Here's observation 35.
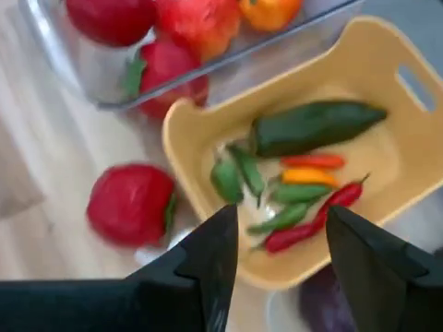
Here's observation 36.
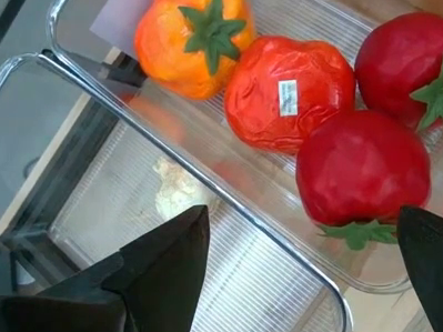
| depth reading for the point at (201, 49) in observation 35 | 268 mm. |
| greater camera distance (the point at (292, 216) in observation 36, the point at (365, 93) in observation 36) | The point at (292, 216) in observation 36. |
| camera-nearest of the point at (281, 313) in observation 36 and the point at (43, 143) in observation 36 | The point at (281, 313) in observation 36. |
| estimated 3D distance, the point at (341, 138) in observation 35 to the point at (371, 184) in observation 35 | 52 mm. |
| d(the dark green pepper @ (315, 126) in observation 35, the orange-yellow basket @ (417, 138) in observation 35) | 89 mm. |
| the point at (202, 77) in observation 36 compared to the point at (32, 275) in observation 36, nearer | The point at (202, 77) in observation 36. |
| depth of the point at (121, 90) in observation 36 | 291 mm. |
